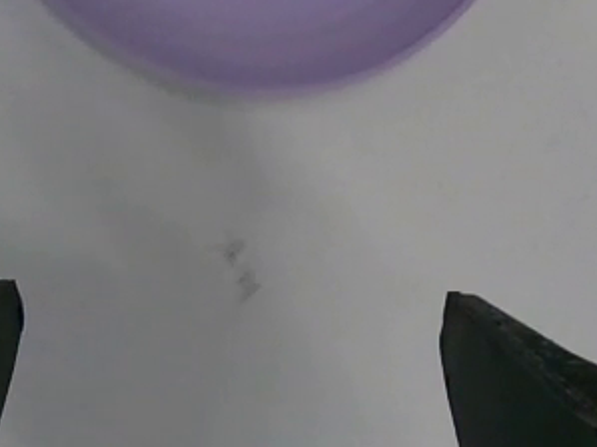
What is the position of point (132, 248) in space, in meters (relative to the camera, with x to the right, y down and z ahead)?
(-0.054, 0.008, 0.252)

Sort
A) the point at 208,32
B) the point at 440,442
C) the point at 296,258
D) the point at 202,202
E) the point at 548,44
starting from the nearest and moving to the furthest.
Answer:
1. the point at 208,32
2. the point at 202,202
3. the point at 296,258
4. the point at 548,44
5. the point at 440,442

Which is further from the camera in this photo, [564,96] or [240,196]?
[564,96]

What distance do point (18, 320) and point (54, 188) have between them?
0.088m

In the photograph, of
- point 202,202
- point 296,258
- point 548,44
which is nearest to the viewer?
point 202,202

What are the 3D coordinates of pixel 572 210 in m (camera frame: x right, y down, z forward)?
(0.117, -0.006, 0.342)

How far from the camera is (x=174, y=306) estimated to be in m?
0.264

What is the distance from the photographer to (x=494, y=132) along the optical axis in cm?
31.1

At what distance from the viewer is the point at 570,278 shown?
352 millimetres

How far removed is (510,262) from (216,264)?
0.133 m

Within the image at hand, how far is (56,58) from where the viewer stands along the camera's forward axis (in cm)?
22.6

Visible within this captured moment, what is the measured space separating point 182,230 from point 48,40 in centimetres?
7.4

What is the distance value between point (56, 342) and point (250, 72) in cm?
10.5

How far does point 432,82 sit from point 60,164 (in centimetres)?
13.8

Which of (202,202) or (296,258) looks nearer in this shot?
(202,202)

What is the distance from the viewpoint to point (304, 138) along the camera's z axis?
272 mm

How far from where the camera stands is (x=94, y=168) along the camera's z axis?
239 millimetres

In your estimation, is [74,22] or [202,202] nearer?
[74,22]

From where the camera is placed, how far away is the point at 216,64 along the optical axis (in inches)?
9.42

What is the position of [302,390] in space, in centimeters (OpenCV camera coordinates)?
(0.1, 6.3, 29.9)

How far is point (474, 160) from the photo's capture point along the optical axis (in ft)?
1.016

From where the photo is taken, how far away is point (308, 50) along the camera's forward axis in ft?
0.831
